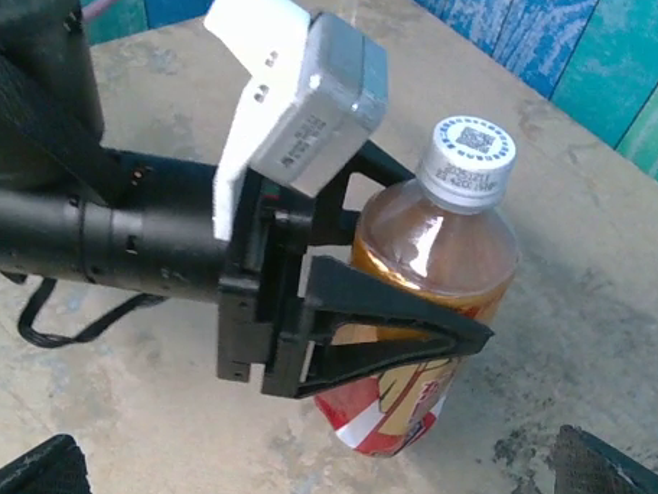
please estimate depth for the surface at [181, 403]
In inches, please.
Looks like 15.0 inches.
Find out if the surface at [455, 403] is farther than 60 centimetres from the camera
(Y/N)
N
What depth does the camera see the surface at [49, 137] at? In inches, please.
6.6 inches from the camera.
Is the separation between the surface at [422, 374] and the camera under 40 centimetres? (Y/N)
Y
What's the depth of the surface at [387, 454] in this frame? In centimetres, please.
It's about 31.6 centimetres away.
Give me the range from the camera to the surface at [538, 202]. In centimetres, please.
Approximately 53.3 centimetres.
